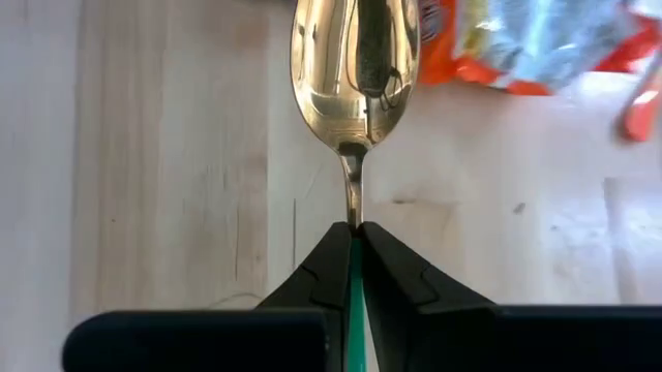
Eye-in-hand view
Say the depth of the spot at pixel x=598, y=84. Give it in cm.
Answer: Maybe 18.8 centimetres.
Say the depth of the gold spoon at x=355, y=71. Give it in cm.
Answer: Maybe 10.0 centimetres.
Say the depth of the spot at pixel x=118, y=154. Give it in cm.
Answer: Maybe 13.4 centimetres.
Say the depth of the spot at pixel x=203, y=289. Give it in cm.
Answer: Maybe 13.3 centimetres.
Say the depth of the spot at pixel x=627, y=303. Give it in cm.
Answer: Maybe 17.1 centimetres.
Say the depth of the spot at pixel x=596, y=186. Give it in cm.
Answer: Maybe 17.8 centimetres.
